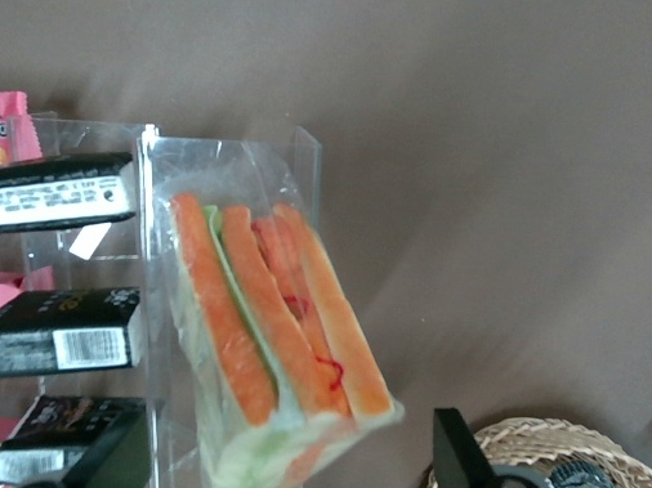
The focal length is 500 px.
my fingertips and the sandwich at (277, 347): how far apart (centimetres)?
2.2 centimeters
